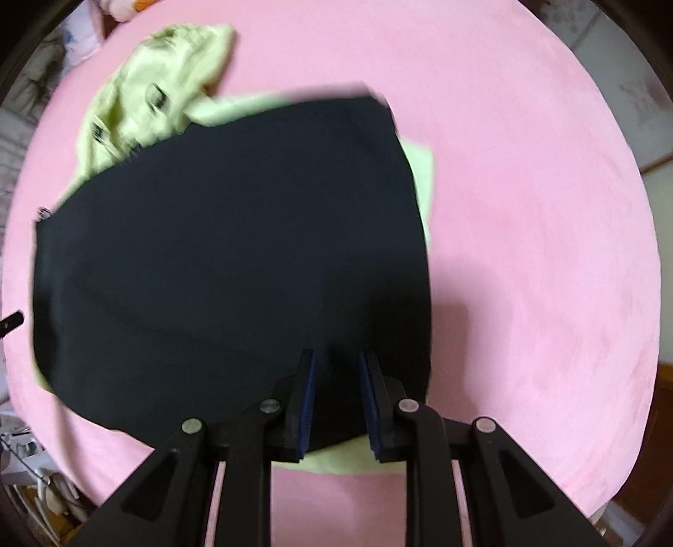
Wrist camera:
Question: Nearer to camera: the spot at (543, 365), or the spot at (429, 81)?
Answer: the spot at (543, 365)

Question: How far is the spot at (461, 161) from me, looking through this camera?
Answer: 158 mm

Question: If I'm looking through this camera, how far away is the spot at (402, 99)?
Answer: 165 mm

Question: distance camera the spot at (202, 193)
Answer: 163 mm

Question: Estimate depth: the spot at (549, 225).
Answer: 149 mm

